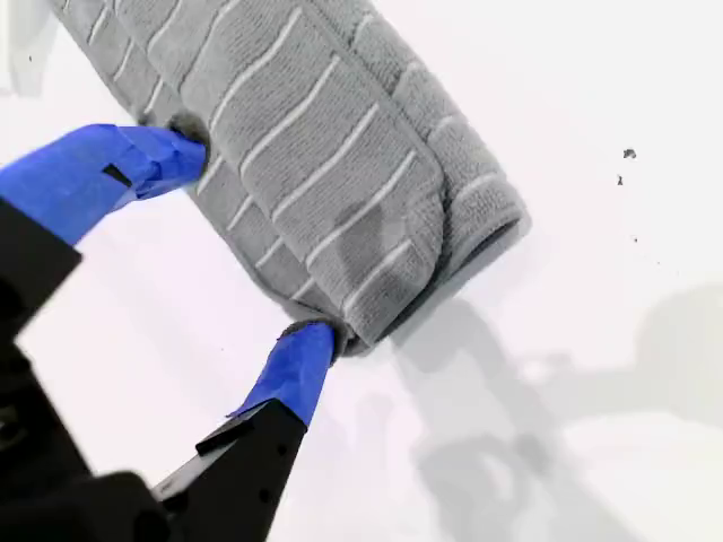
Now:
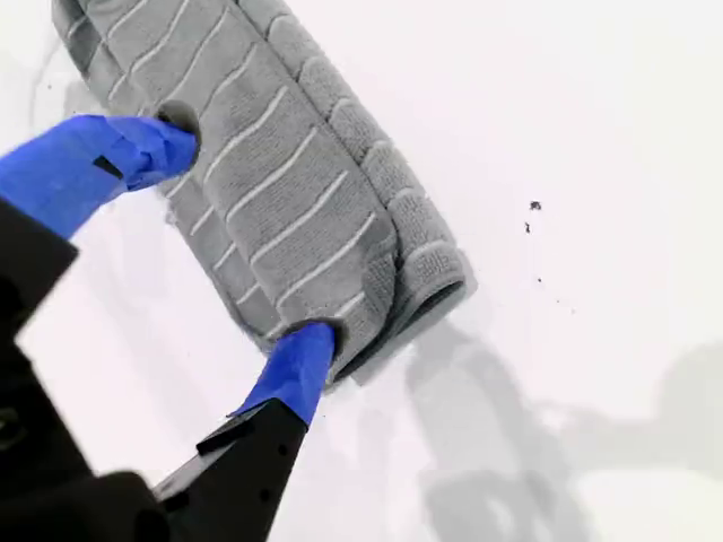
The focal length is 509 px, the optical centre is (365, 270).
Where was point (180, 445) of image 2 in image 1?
[204, 418]
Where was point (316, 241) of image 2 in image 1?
[351, 189]
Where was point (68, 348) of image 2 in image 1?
[64, 326]
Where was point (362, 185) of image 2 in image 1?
[396, 119]
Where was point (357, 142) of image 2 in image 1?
[388, 67]
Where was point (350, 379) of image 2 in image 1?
[388, 340]
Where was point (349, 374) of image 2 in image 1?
[392, 332]
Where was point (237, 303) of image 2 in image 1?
[257, 265]
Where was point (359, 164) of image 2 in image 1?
[392, 93]
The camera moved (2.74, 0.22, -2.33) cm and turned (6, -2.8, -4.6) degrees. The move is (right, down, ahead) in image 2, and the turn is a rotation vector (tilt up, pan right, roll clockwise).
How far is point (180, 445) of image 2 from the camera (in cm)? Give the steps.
Match in image 1: (204, 418)
Lens distortion: small
Without the rotation = (204, 418) rotated by (-6, 2.8, 4.6) degrees = (212, 462)
Parallax in x = 212 − 180 = 32 px
Pixels from centre = 212 − 365 = -153 px
Depth = (focal length × move right − pixels from centre × move ahead) ÷ parallax = (509 × 2.74 − (-153) × (-2.33)) ÷ 32 = (1394.66 − 356.49) ÷ 32 = 1038.17 ÷ 32 = 32.4 cm
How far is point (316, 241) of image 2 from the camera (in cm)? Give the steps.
Match in image 1: (351, 189)
Lens distortion: small
Without the rotation = (351, 189) rotated by (-6, 2.8, 4.6) degrees = (380, 243)
Parallax in x = 380 − 316 = 64 px
Pixels from centre = 380 − 365 = 15 px
Depth = (focal length × move right − pixels from centre × move ahead) ÷ parallax = (509 × 2.74 − 15 × (-2.33)) ÷ 64 = (1394.66 − (-34.95)) ÷ 64 = 1429.61 ÷ 64 = 22.3 cm
